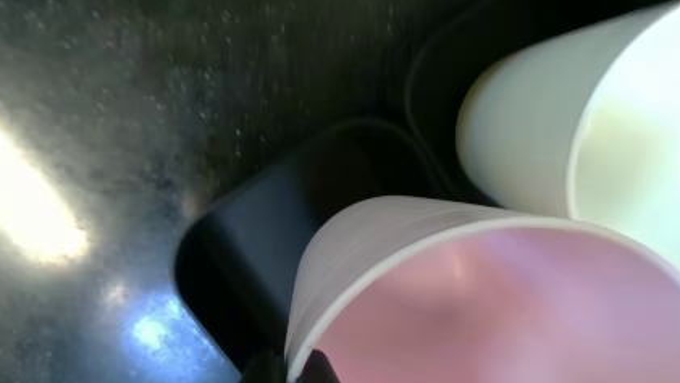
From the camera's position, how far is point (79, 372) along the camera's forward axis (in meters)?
0.191

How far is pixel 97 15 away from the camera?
0.563 ft

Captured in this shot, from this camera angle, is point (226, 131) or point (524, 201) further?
point (226, 131)

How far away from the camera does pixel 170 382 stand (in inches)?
7.94

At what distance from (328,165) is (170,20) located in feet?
0.256

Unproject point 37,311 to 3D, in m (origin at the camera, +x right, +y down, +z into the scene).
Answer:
(-0.115, 0.045, 0.183)

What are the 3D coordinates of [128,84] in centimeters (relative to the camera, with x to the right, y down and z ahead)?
(-7.5, -3.8, 17.8)

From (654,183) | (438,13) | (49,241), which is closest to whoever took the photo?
(654,183)

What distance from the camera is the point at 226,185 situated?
0.195 metres

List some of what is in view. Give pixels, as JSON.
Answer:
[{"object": "white racked cup", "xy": [659, 143]}]

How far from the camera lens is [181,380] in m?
0.203

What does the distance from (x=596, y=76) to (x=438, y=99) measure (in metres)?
0.082

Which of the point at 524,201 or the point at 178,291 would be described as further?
the point at 178,291

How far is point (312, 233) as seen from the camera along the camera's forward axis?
207mm

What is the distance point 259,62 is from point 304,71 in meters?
0.017

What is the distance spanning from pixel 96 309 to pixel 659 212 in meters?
0.187

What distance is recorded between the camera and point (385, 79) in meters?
0.206

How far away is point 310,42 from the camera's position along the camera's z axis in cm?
19.5
